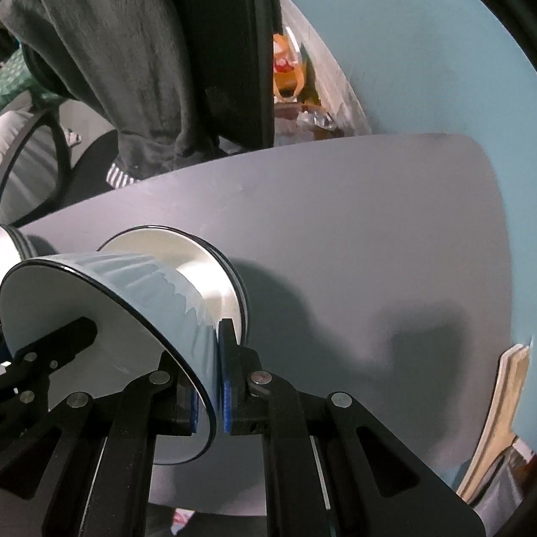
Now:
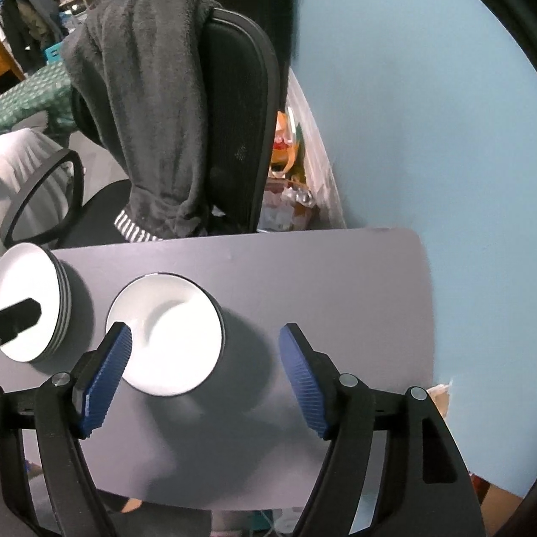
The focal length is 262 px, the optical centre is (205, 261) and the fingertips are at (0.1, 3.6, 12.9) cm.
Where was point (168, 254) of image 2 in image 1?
[160, 198]
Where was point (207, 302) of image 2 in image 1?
[210, 260]
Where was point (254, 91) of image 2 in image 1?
out of view
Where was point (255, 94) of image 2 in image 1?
out of view
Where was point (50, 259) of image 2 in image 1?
[11, 236]
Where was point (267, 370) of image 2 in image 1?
[306, 333]
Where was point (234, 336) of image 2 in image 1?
[259, 296]
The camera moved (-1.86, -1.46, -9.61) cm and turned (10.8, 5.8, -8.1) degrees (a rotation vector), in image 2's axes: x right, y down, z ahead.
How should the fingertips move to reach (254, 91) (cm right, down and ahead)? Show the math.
Match in image 1: out of view, so can't triangulate
Estimated depth ≈ 24.0 cm
Right of the camera ≈ 5.3 cm
Down from the camera ≈ -18.6 cm
From the fingertips = (right, down, depth) - fingertips = (5.3, -18.6, 24.0) - (0.1, 3.6, 12.9) = (5.2, -22.2, 11.1) cm
Is that point where the fingertips would close? no
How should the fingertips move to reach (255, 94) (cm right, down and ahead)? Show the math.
Match in image 1: out of view, so can't triangulate
Estimated depth ≈ 24.3 cm
Right of the camera ≈ 5.4 cm
Down from the camera ≈ -18.5 cm
From the fingertips = (right, down, depth) - fingertips = (5.4, -18.5, 24.3) - (0.1, 3.6, 12.9) = (5.3, -22.1, 11.4) cm
Is that point where the fingertips would close? no
